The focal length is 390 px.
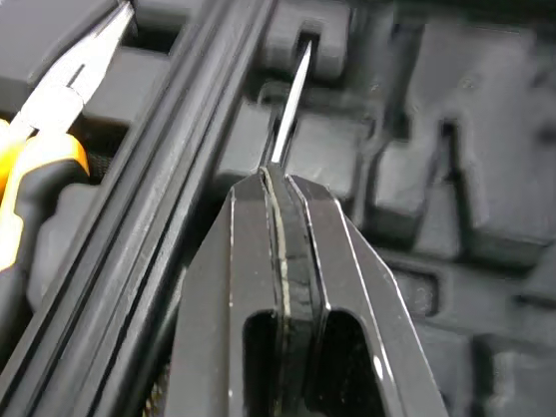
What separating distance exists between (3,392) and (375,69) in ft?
0.485

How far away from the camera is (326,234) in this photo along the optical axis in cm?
6.7

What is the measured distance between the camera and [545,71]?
0.492 ft

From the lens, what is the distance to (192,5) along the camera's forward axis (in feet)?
0.449

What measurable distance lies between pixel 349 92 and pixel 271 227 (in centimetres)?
9.2

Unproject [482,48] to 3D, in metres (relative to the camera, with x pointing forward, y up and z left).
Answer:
(0.141, 0.058, -0.074)

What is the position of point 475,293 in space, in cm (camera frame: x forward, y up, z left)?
(11.1, -2.4, -5.5)

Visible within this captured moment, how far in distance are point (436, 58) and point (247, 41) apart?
0.067 m

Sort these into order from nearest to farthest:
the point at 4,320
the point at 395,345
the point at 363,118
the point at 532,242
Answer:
the point at 395,345, the point at 4,320, the point at 532,242, the point at 363,118

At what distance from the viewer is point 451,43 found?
0.141m

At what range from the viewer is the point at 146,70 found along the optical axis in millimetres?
124

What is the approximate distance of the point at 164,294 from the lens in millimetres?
88

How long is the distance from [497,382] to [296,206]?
0.067 m

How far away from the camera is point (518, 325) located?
0.352 ft

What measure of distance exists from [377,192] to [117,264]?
0.231ft

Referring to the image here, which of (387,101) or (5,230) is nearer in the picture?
(5,230)

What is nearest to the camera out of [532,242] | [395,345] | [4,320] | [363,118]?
[395,345]

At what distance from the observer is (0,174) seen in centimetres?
10.6

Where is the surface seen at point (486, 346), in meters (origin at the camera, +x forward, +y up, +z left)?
(0.099, -0.034, -0.052)

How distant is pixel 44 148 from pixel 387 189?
0.317 feet

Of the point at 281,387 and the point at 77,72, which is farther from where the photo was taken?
the point at 77,72

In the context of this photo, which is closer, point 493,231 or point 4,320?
point 4,320

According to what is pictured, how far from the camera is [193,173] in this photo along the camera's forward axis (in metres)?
0.104
